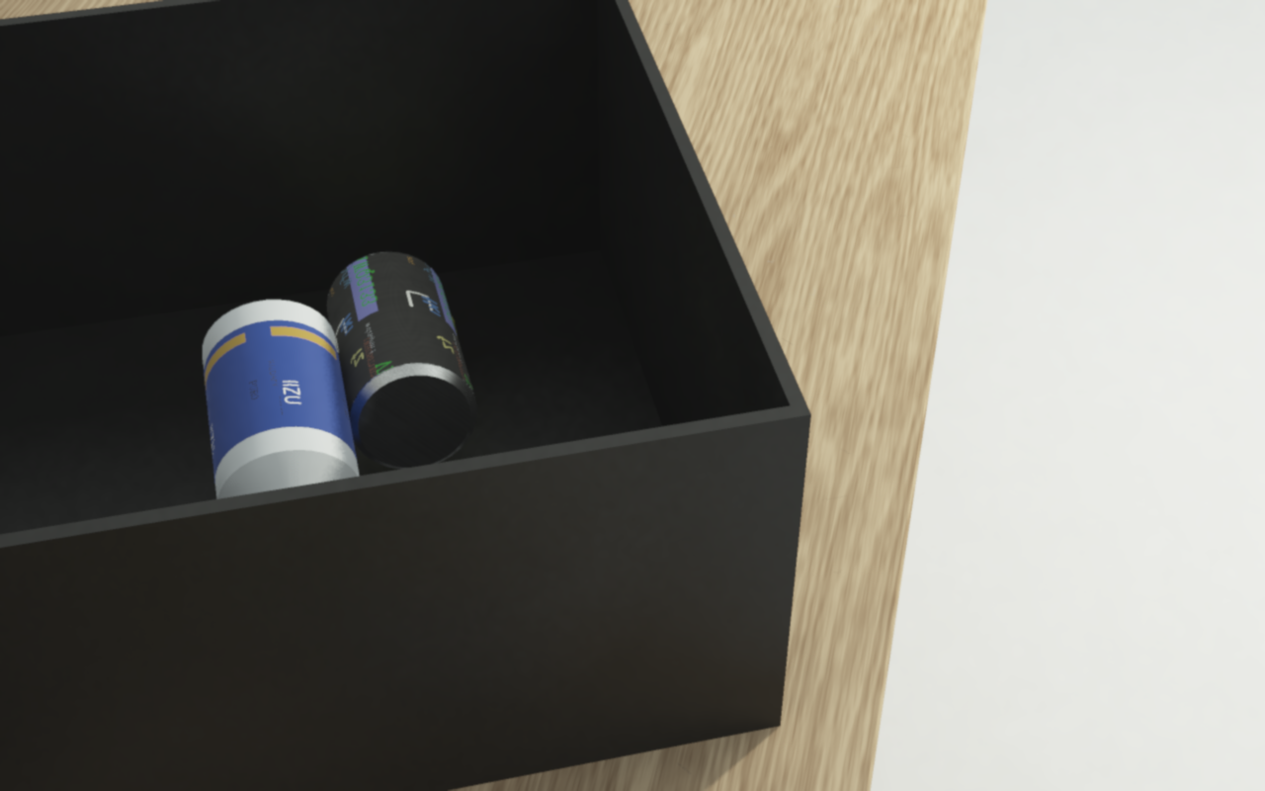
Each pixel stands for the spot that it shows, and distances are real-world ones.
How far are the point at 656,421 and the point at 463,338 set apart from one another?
142mm

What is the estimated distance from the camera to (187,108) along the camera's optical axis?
3.381 feet

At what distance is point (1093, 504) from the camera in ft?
6.806

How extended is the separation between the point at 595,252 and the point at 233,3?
0.296 m

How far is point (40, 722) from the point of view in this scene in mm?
768

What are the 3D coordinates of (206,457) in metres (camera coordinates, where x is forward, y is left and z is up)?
(1.034, 0.249, -0.036)

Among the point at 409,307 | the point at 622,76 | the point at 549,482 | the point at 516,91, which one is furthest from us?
the point at 516,91

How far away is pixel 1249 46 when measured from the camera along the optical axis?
279.1 centimetres

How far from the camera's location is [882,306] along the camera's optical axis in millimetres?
1138

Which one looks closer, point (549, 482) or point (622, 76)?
point (549, 482)

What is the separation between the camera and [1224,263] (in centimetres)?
239.9

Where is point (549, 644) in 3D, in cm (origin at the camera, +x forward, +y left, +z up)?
(81.2, 3.8, -11.4)

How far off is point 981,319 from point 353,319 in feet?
4.926

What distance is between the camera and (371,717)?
2.685 ft

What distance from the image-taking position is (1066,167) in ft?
8.390

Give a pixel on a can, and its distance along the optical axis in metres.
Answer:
(400, 362), 0.893 metres

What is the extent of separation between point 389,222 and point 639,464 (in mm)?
429
